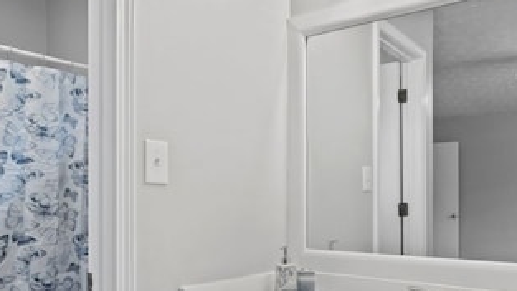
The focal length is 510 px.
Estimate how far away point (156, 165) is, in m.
1.51
